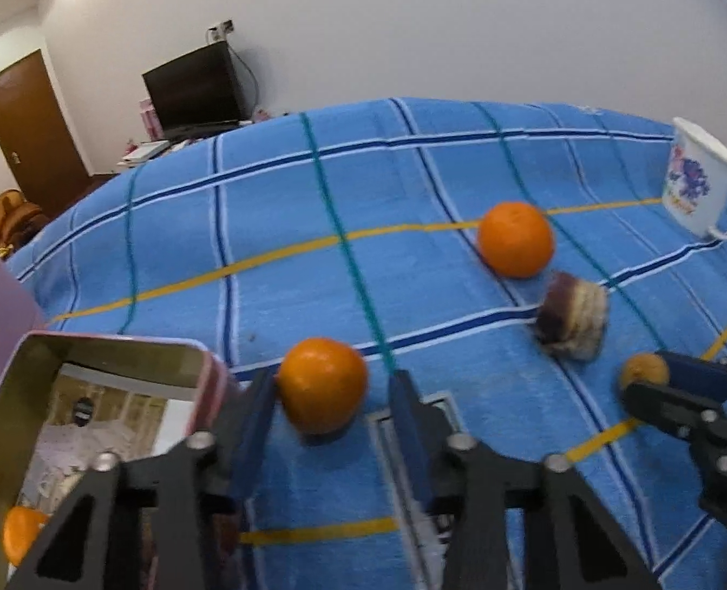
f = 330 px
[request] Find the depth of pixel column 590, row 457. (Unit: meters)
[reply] approximately 0.103 m
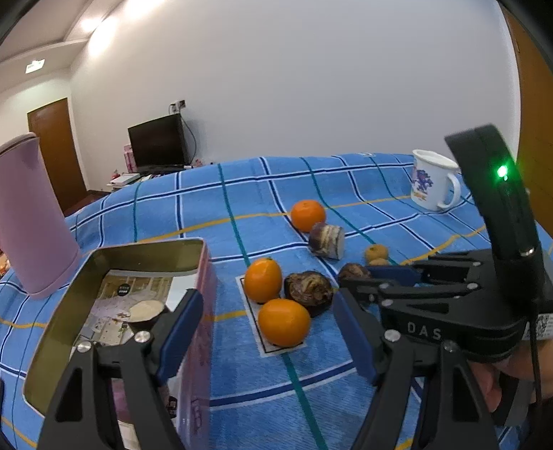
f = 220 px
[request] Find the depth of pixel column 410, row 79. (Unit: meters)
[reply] approximately 0.854 m
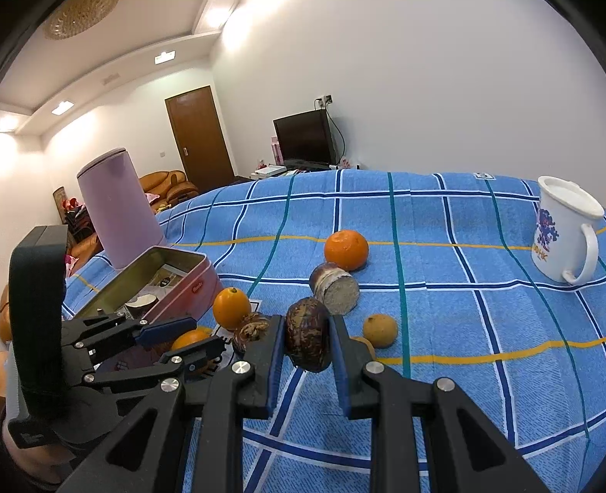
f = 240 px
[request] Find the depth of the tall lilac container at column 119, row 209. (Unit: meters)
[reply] approximately 0.331 m
